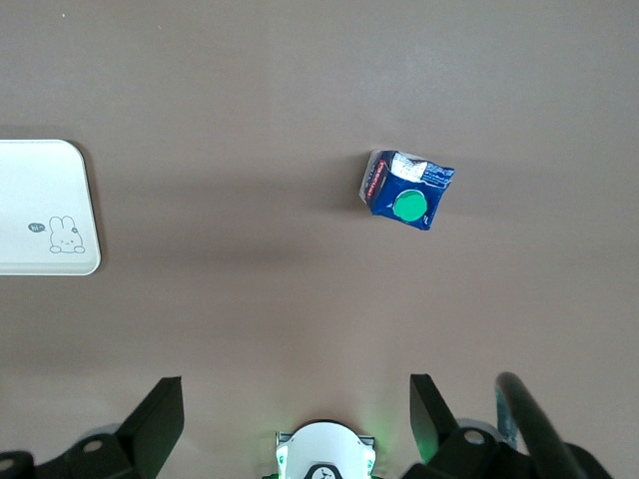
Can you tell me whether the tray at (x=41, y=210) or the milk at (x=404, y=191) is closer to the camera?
Looks like the milk.
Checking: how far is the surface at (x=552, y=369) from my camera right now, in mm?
Roughly 671 mm.
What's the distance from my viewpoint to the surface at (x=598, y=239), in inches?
Estimated at 23.6 in.
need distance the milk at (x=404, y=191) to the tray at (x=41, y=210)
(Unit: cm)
Looks like 57.9 cm.
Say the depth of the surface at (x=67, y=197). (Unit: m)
That's 0.606 m.
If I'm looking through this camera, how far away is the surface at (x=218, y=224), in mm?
Looks like 615 mm.
